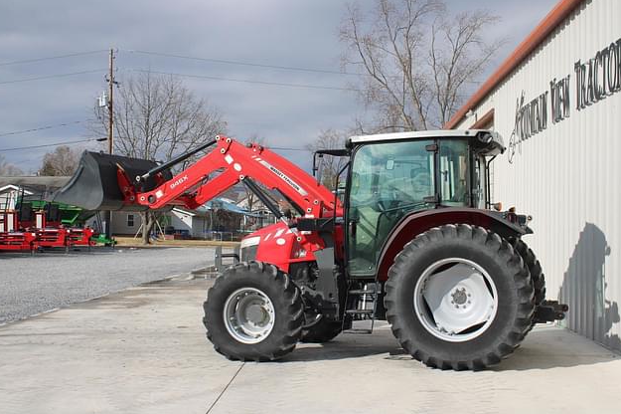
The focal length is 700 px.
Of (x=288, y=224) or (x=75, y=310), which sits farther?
(x=75, y=310)

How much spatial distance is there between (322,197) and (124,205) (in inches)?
103

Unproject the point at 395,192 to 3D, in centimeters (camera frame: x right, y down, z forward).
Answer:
(94, -16, 768)

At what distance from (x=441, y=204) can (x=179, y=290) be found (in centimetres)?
1040

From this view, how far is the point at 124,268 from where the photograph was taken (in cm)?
2392

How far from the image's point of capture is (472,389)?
6328 mm

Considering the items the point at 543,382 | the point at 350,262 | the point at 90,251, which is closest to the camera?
the point at 543,382

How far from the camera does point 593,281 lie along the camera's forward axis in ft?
29.0

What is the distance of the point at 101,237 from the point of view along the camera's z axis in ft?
126

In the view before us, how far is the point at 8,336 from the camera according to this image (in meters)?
9.47

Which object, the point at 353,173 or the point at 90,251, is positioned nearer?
the point at 353,173

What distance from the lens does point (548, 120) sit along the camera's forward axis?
1075 centimetres

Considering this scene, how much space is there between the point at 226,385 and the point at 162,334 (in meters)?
3.41

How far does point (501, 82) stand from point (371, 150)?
24.2 feet

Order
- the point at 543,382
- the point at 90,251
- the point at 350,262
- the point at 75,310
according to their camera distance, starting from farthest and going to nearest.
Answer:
the point at 90,251
the point at 75,310
the point at 350,262
the point at 543,382

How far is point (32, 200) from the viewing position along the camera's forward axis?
35.6 m

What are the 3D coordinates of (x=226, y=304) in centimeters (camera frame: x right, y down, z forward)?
(-94, 107, 775)

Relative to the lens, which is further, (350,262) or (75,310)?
(75,310)

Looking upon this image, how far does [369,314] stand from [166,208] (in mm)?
3497

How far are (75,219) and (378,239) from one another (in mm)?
34496

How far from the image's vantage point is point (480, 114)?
53.9ft

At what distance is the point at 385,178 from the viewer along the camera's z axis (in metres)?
7.71

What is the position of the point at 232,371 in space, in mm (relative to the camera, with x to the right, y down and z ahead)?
(-815, 1708, 7261)
